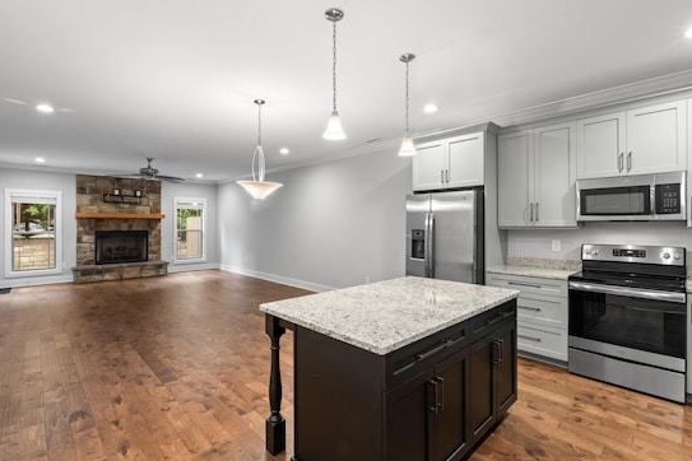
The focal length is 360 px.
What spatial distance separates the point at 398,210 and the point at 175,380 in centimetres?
371

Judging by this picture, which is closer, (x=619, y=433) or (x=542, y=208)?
(x=619, y=433)

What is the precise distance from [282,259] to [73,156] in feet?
14.6

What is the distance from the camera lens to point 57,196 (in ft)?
26.8

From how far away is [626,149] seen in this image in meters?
3.34

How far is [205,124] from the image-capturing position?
463 cm

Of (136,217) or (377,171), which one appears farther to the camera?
(136,217)

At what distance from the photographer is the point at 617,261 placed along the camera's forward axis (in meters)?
3.54

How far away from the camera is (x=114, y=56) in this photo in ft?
9.09

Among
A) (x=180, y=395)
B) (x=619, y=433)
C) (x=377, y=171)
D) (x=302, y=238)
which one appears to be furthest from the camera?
(x=302, y=238)

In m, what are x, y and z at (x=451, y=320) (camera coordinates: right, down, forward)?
(0.54, 0.46, 1.85)

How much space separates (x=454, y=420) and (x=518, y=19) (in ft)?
8.05

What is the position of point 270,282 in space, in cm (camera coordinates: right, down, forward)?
(-174, 119, 833)

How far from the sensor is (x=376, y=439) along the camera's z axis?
155 centimetres

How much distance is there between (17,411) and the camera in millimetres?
2639

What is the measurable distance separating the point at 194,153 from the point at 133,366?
410 centimetres

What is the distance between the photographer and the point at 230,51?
2713 mm

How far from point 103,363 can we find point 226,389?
4.83 ft

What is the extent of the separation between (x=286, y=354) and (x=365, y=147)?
11.7 ft

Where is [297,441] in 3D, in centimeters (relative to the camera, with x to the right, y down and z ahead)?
(-27, 115, 198)

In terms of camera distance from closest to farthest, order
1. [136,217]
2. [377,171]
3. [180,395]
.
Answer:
[180,395], [377,171], [136,217]

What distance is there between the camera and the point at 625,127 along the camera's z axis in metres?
3.34

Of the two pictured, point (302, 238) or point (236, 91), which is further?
point (302, 238)
